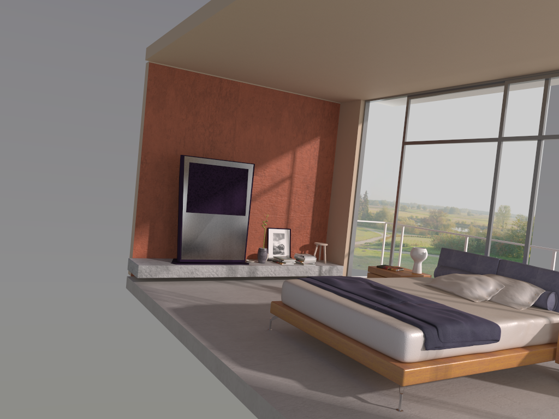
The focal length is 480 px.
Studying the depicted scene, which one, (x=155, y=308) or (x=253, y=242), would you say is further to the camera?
(x=253, y=242)

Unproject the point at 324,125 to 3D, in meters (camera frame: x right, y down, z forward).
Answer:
(0.81, -1.51, 8.66)

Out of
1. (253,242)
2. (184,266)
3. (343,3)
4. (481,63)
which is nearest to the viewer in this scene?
(343,3)

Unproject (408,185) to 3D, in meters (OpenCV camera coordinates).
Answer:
(6.55, -1.21, 24.65)

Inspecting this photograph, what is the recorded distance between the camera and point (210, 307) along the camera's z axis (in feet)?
19.2

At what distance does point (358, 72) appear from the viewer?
21.3 ft

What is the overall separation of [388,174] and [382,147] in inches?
55.0

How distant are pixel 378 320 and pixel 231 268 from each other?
150 inches

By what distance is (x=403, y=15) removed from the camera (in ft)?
14.1

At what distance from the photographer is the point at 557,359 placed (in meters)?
4.41

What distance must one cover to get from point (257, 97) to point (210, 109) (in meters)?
0.86

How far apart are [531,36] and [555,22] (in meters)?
0.39

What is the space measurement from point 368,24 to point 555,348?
350cm

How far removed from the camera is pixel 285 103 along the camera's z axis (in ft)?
27.0

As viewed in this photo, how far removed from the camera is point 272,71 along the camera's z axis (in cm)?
689

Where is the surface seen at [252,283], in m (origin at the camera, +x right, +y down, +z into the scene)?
(-0.42, 1.15, 7.47)

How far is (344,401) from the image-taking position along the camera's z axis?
11.7 feet

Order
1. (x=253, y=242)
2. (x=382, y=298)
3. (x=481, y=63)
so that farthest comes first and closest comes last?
(x=253, y=242)
(x=481, y=63)
(x=382, y=298)

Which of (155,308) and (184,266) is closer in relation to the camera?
(155,308)

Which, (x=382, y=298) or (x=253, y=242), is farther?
(x=253, y=242)

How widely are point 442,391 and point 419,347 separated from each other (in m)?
0.62

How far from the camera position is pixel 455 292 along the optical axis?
201 inches

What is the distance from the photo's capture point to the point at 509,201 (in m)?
23.9
